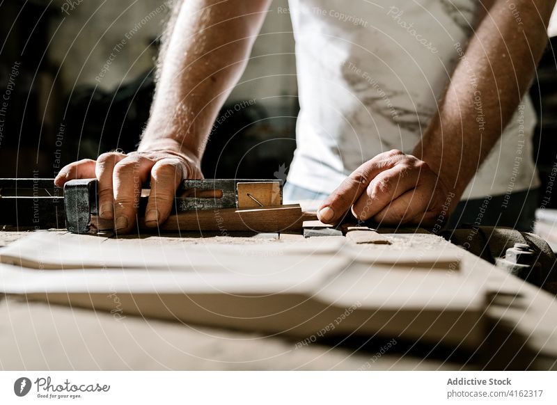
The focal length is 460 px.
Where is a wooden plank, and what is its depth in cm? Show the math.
Pixel: (229, 220)
Opposite edges: (91, 225), (315, 216)
Apparent size = sqrt((315 - 91)^2 + (225 - 216)^2) = 224 px
True size: about 18.0 cm
Distance = focal length * true size / apparent size = 460 * 18.0 / 224 = 37.0 cm
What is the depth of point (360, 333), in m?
0.225
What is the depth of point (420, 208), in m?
0.377
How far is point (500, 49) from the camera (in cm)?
45.2
